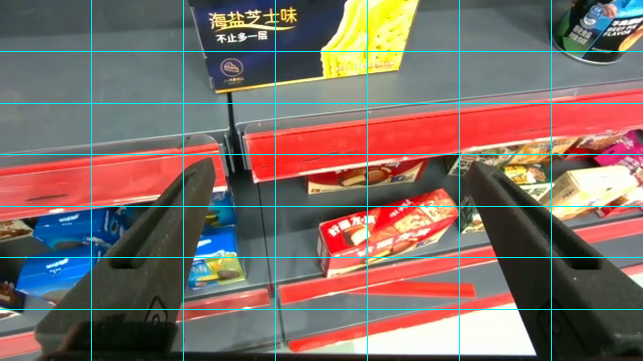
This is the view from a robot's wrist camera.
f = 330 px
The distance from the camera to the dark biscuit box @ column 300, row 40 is 23.2 cm.
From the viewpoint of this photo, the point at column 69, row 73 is 29.0 cm away.
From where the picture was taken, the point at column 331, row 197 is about 64.9 cm away.
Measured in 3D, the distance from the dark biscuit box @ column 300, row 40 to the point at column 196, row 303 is 47.2 cm.
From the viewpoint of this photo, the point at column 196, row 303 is 54.0 cm away.
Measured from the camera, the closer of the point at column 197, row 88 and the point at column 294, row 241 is the point at column 197, row 88.
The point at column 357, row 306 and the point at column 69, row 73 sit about 80.8 cm from each other.
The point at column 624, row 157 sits 62.9 cm from the camera.
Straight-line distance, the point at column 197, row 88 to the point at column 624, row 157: 78.3 cm.
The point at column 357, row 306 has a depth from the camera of 88.5 cm.
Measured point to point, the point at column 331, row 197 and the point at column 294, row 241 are 11.5 cm apart.
